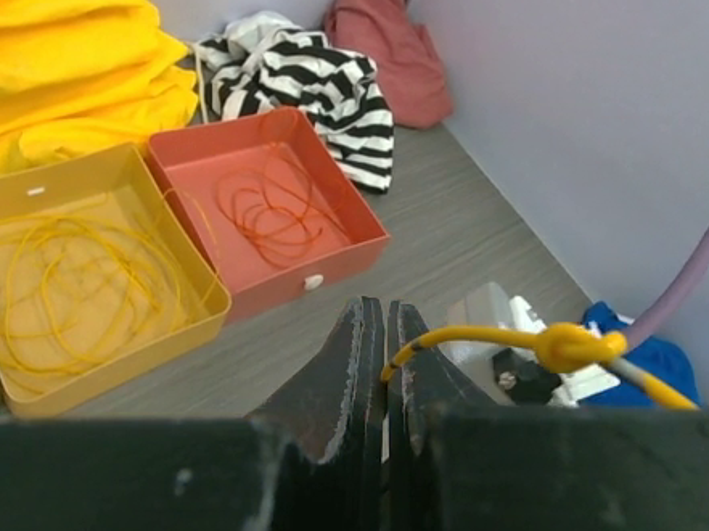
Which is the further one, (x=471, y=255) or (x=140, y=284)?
(x=471, y=255)

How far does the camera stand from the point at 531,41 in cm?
78.3

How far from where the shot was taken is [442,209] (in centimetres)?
79.5

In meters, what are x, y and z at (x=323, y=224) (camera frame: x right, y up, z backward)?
(-0.033, 0.047, -0.715)

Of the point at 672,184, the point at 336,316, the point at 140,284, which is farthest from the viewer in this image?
the point at 672,184

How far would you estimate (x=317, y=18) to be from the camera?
892mm

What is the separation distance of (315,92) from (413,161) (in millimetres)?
167

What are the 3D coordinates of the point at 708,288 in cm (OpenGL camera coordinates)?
(42.0, -2.8, -72.0)

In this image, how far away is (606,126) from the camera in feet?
2.441

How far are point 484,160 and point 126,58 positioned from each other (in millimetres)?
484

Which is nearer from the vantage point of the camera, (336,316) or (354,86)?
(336,316)

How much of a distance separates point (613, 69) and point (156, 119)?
0.518m

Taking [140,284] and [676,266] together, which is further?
[676,266]

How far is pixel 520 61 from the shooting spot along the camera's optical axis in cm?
80.7

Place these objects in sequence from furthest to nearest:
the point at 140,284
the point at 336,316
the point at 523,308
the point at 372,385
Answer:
the point at 336,316
the point at 140,284
the point at 523,308
the point at 372,385

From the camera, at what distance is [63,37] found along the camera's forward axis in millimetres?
581

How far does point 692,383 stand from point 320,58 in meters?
0.585

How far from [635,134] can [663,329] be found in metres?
0.255

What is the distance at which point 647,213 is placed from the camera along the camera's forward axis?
0.743m

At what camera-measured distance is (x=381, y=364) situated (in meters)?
0.099

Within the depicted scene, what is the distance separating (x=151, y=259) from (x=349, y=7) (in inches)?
17.98

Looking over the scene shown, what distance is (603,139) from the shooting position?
75.2 cm

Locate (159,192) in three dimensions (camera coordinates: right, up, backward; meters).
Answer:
(-0.188, 0.072, -0.625)
